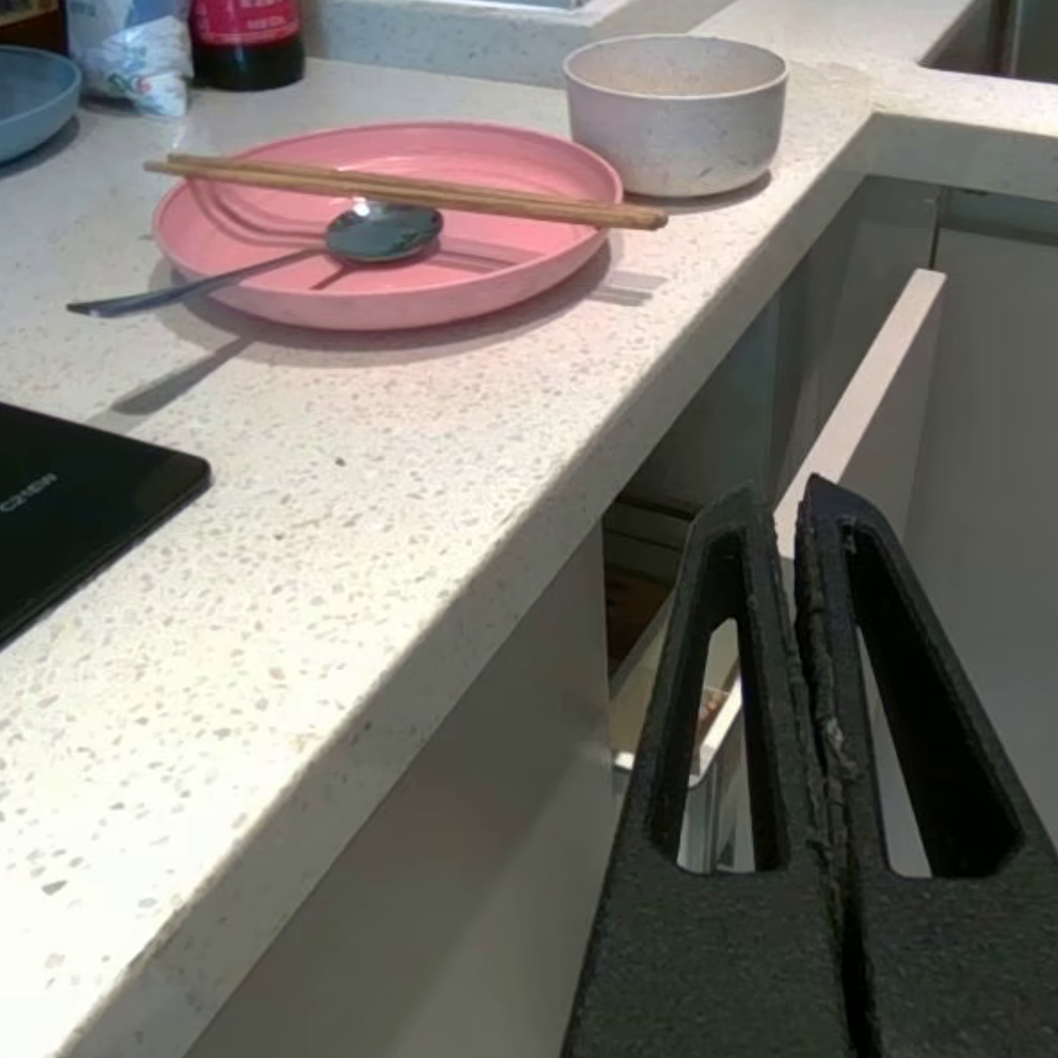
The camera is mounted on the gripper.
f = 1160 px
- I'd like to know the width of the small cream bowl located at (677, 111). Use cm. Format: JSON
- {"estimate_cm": 10.6}
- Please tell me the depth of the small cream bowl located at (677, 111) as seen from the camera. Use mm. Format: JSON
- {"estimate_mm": 551}
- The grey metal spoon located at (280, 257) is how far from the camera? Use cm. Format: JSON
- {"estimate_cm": 49.2}
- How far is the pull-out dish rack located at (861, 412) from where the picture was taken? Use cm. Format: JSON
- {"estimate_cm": 58.3}
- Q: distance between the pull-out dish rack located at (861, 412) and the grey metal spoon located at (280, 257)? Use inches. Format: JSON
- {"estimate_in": 11.1}
